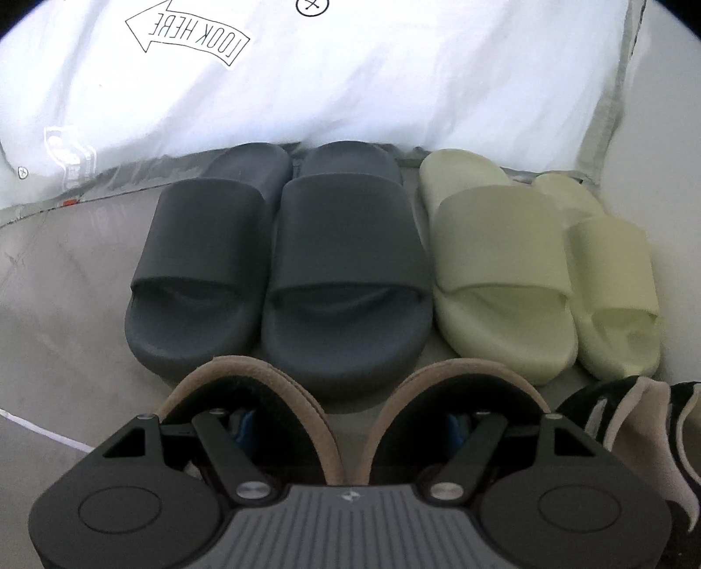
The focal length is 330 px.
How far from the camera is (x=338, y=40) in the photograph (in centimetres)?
19.4

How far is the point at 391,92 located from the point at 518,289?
19.4cm

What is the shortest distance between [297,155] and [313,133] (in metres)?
0.033

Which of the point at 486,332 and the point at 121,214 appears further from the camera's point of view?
the point at 121,214

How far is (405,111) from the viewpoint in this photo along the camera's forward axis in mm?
248

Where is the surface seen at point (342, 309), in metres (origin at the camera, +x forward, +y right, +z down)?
(0.203, -0.005, -0.002)

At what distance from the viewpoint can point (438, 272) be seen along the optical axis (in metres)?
0.224

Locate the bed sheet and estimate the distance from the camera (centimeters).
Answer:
(350,88), 23.3 centimeters

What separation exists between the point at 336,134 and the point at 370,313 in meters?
0.184

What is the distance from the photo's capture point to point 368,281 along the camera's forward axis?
20.2 cm

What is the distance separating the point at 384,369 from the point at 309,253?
0.290ft

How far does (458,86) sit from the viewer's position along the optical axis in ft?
0.716

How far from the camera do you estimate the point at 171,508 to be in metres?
0.045

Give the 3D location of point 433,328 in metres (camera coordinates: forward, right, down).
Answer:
(0.239, 0.062, 0.012)

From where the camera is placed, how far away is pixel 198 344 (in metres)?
0.191

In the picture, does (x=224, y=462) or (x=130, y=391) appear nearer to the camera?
(x=224, y=462)

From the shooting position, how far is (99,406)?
20.3 cm

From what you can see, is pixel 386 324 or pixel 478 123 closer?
pixel 386 324
